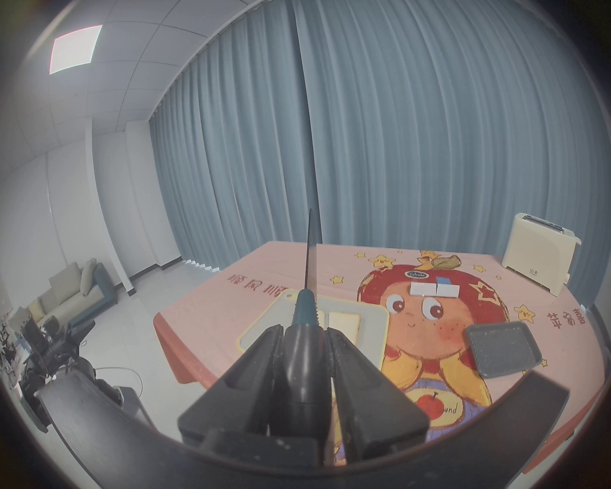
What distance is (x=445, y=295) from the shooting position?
0.293m

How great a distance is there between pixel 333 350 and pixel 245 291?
42.5 centimetres

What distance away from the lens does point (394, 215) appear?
0.939 metres

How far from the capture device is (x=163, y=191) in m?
2.221

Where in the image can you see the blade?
(312,251)

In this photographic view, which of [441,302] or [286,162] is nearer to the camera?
[441,302]

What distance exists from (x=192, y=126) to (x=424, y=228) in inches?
96.47

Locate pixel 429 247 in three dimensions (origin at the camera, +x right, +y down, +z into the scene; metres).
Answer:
(0.777, 0.018, 0.895)

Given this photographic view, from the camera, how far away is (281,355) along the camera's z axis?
6.7 cm

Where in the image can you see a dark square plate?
[503, 347]

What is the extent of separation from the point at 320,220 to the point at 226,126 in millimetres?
1230

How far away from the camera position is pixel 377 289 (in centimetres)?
37.5

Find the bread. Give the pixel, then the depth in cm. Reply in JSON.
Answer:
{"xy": [345, 324], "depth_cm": 28.5}

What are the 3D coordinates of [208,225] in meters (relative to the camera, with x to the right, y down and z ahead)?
(-1.231, -0.250, 1.913)

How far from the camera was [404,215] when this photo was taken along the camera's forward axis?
35.67 inches

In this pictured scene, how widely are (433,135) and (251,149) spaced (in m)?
1.320

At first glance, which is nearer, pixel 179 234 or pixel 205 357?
pixel 205 357

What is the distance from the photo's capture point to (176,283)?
210.3 cm

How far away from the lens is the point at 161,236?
2.481m

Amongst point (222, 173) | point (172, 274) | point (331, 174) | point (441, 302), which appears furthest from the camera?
point (172, 274)
